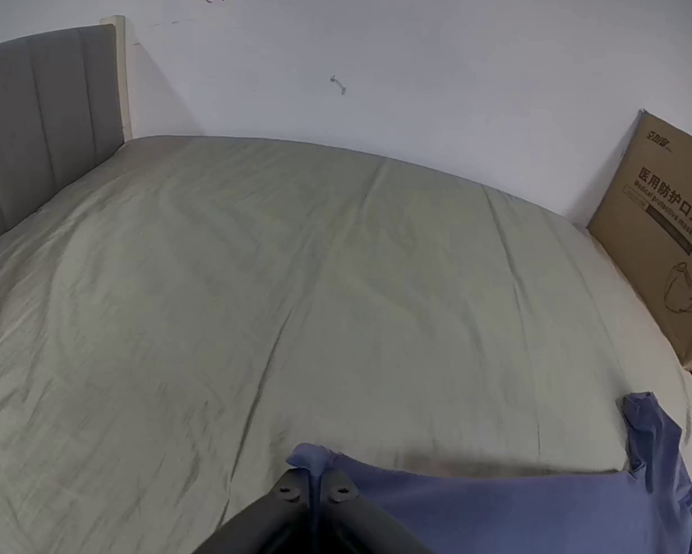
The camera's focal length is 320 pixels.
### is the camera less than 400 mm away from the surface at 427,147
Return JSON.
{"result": false}

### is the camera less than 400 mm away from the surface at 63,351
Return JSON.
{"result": true}

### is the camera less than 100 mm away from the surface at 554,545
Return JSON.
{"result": false}

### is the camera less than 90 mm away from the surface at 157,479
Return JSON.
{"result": false}

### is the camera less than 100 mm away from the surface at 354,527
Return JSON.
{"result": true}

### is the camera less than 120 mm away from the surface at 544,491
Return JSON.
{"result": false}

